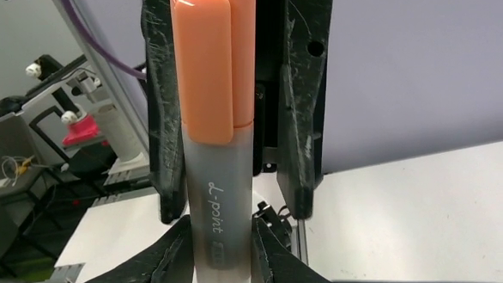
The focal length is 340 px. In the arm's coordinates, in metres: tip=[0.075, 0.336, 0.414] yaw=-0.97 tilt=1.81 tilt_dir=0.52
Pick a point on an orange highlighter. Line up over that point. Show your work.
Orange highlighter: pixel (212, 7)
Where the gripper would land: (222, 224)
Error right in the picture ~ 0.026 m (measured parallel to the ground, though from here the point appears left of the landing spot)
Error up in the picture ~ -0.012 m (measured parallel to the ground, though from here the point appears above the landing spot)
Picture right, in the arm's axes = (cos(yaw), sin(yaw)) = (cos(-0.97), sin(-0.97)) = (0.565, -0.825)
Picture up, in the arm's axes = (-sin(yaw), cos(yaw)) = (0.825, 0.565)
Move = error right * picture right + error up * picture up = 0.026 * (0.565, -0.825) + (-0.012) * (0.825, 0.565) = (0.005, -0.028) m
Target = tip + move = (0.075, 0.336) + (0.005, -0.028) = (0.080, 0.308) m
Distance to move = sqrt(0.005**2 + (-0.028)**2) = 0.028 m
Lined up before the move (within 0.02 m)? 0.028 >= 0.02, so no
